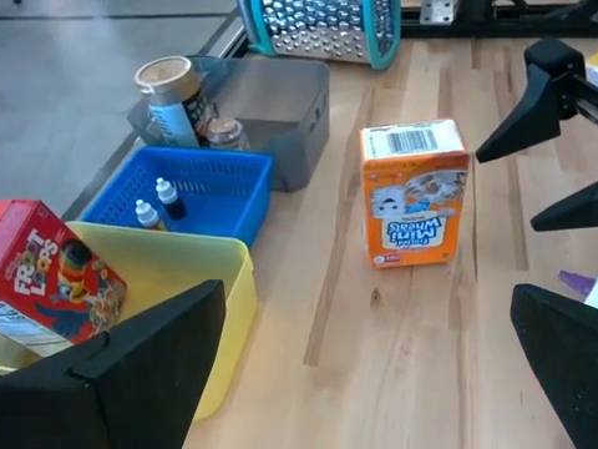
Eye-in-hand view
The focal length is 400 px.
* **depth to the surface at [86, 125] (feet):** 7.3
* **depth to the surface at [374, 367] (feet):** 1.0
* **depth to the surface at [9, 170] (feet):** 6.8
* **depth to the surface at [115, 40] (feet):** 9.5
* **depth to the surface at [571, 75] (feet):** 0.9
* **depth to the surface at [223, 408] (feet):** 1.0
